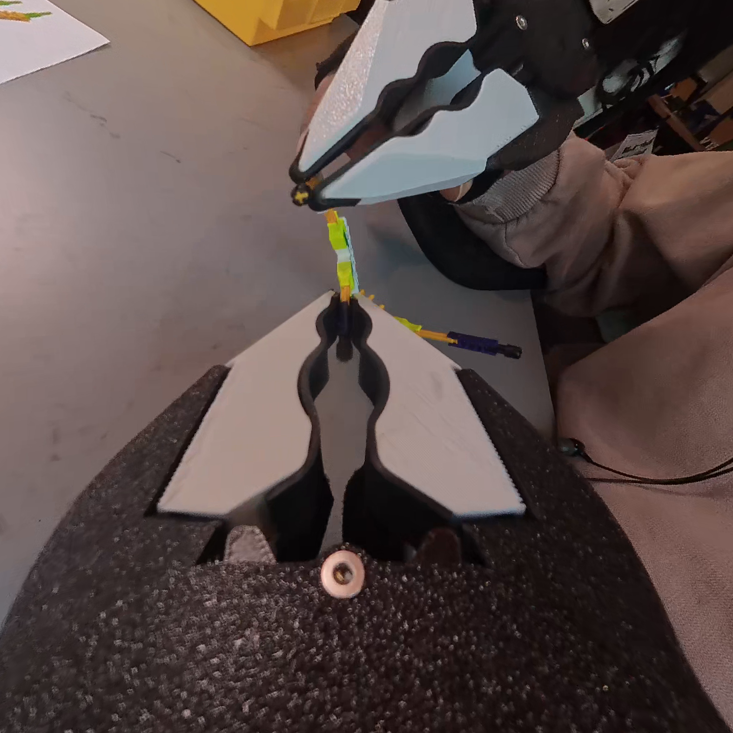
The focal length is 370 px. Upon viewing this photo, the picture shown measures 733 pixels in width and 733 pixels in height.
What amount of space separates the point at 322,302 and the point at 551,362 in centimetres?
29.7

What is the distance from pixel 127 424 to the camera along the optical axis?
14.2 cm

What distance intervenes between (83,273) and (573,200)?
0.33 metres

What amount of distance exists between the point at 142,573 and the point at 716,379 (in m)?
0.29

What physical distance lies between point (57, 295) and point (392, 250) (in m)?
0.21

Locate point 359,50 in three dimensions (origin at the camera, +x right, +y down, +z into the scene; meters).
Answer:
(-0.002, -0.099, 0.108)

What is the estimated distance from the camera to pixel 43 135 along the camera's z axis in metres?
0.17

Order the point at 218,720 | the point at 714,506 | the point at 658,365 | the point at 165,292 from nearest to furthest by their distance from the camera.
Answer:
the point at 218,720
the point at 165,292
the point at 714,506
the point at 658,365

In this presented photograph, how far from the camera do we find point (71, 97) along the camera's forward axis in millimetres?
186

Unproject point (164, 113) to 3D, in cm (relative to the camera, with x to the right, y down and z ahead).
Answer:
(-12.7, -16.0, 21.7)

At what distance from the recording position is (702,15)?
67.7 centimetres

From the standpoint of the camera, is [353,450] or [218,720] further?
[353,450]

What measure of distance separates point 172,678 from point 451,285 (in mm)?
294

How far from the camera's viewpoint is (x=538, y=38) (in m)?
0.14

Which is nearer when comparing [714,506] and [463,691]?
[463,691]

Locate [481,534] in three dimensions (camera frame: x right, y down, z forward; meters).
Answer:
(0.019, 0.027, 0.065)

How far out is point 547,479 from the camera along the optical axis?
7.3 centimetres

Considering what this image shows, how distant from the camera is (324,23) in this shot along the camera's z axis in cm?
39.4

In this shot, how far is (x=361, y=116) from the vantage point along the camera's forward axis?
0.11 m

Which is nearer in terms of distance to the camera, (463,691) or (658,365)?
(463,691)

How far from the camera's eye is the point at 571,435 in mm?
275

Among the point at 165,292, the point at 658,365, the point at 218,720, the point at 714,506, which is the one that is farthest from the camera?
the point at 658,365

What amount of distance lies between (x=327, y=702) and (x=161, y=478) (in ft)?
0.15
